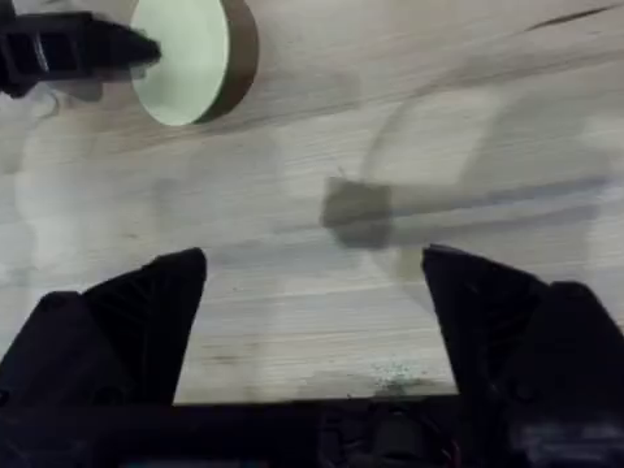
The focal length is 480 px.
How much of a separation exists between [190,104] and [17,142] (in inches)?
7.74

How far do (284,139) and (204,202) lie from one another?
0.295ft

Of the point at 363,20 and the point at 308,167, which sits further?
the point at 308,167

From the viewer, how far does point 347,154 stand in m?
0.376

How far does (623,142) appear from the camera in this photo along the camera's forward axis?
33.1 cm

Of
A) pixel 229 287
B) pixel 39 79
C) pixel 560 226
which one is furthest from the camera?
pixel 229 287

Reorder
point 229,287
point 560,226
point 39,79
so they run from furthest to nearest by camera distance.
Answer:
point 229,287, point 560,226, point 39,79

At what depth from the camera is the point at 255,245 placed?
410 millimetres

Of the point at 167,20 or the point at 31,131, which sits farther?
the point at 31,131

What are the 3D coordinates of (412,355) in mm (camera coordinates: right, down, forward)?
(84, 101, 398)

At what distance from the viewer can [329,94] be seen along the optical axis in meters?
0.369

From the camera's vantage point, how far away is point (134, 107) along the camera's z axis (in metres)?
0.409

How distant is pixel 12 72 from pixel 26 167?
0.489 ft

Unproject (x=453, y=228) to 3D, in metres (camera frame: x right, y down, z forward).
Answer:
(0.109, -0.005, 0.369)

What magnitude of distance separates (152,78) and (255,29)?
9.2 cm

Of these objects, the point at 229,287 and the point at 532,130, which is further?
the point at 229,287

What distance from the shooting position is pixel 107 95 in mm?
412

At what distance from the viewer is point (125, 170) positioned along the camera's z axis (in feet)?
1.389

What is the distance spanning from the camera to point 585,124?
0.333 m

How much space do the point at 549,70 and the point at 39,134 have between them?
0.430 metres

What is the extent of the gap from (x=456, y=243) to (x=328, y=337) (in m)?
0.135

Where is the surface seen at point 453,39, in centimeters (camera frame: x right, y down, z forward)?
(10.2, -14.0, 34.1)

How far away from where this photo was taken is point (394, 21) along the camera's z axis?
1.140 ft
